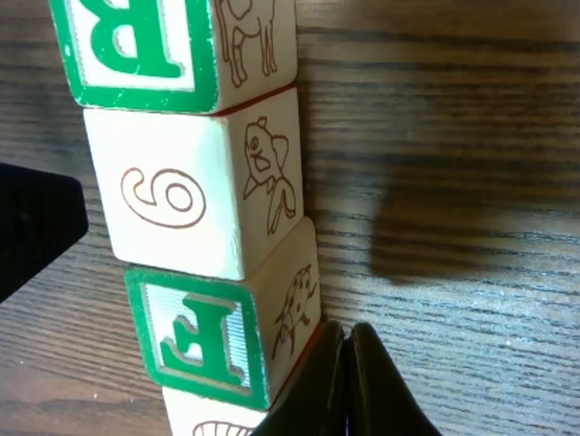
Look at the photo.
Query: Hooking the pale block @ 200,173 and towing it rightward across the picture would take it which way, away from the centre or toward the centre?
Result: toward the centre
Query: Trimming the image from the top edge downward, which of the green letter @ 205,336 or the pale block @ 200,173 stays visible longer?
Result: the green letter
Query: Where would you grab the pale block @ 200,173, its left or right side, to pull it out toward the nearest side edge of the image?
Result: left
